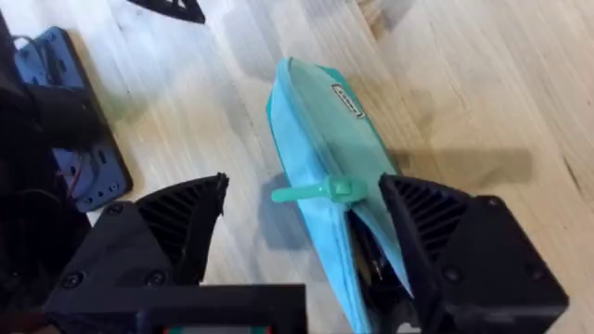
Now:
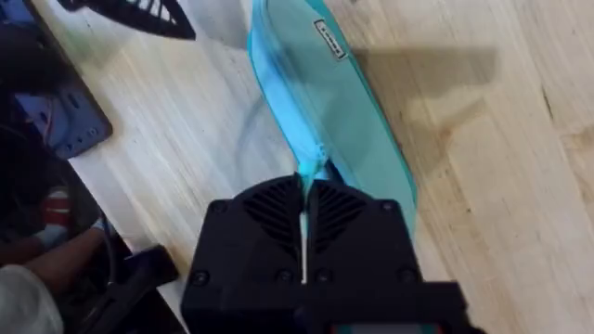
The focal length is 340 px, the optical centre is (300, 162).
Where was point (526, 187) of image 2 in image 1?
[561, 268]
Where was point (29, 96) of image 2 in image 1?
[64, 152]
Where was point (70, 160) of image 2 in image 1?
[88, 213]
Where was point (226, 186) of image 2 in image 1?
[234, 248]
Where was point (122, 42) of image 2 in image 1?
[154, 106]
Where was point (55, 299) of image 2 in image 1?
out of view
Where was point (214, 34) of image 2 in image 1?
[236, 101]
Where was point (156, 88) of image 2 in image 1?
[178, 148]
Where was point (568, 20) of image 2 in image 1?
[581, 93]
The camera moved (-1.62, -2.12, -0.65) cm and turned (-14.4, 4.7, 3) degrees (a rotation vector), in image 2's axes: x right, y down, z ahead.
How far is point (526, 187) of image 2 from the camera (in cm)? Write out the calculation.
Same point in image 1: (561, 268)
Lens distortion: small
With the camera's turn undone = (561, 268) rotated by (14.4, -4.7, -3) degrees = (513, 164)
Disparity in y = 164 - 187 = -23 px
Pixels from centre = 164 - 162 = 2 px
Depth = (focal length * move down - pixels from centre * move ahead) / disparity = (340 * (-2.12) - 2 * (-0.65)) / (-23) = (-720.8 - (-1.3)) / (-23) = -719.5 / (-23) = 31.3 cm
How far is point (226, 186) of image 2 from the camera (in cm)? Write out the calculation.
Same point in image 1: (234, 248)
Lens distortion: small
With the camera's turn undone = (234, 248) rotated by (14.4, -4.7, -3) degrees = (209, 166)
Disparity in y = 166 - 186 = -20 px
Pixels from centre = 166 - 162 = 4 px
Depth = (focal length * move down - pixels from centre * move ahead) / disparity = (340 * (-2.12) - 4 * (-0.65)) / (-20) = (-720.8 - (-2.6)) / (-20) = -718.2 / (-20) = 35.9 cm
